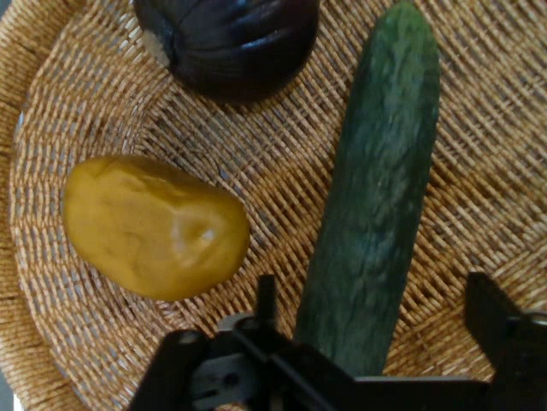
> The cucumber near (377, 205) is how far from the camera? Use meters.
0.196m
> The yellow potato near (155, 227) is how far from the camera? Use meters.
0.229m
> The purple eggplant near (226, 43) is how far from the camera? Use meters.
0.197m
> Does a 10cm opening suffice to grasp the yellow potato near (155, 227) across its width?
yes
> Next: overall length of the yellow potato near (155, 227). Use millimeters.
89mm
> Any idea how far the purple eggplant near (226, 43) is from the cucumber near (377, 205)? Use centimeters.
8.4cm
